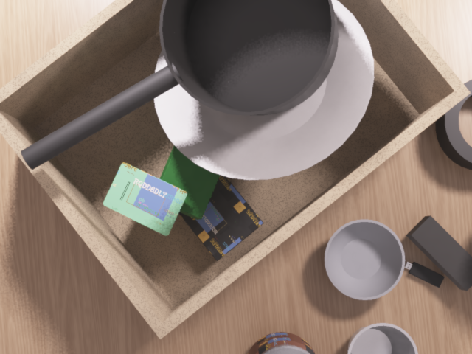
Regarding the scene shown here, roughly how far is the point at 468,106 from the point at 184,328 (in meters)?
0.44

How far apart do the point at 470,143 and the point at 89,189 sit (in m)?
0.46

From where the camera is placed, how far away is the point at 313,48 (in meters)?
0.90

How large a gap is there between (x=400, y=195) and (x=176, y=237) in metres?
0.28

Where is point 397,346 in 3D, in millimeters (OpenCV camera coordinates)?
(187, 197, 994)

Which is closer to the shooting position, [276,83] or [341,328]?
[276,83]

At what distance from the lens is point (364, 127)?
1036 millimetres

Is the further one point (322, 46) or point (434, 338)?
point (434, 338)

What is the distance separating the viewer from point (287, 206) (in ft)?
3.38

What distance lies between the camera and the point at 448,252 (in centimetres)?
99.6

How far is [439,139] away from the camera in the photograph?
1031mm

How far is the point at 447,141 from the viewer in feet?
3.28

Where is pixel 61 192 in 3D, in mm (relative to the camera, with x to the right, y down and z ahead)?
(-177, 15, 869)

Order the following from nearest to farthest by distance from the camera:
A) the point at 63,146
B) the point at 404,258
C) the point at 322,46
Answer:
the point at 63,146, the point at 322,46, the point at 404,258

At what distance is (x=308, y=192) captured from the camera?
1.03 metres

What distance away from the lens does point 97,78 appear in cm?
104.0

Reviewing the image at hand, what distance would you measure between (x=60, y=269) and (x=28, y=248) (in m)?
0.05
